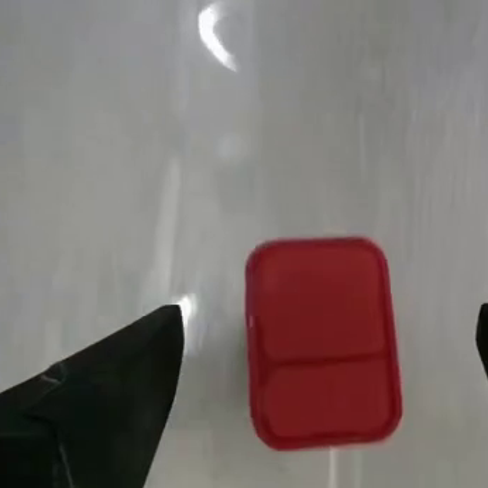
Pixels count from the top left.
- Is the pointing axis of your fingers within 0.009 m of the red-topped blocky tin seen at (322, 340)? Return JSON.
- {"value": false}
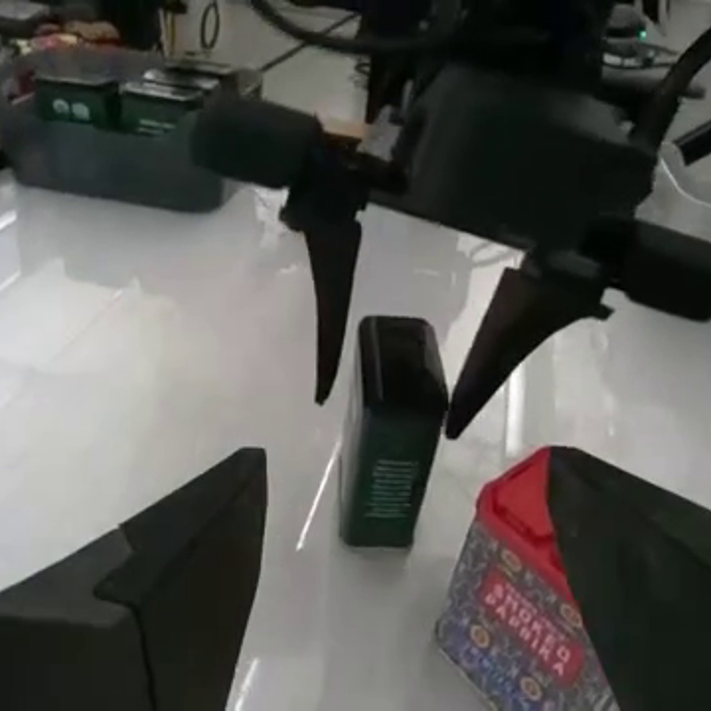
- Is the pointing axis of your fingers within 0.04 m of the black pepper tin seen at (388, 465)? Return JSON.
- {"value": false}
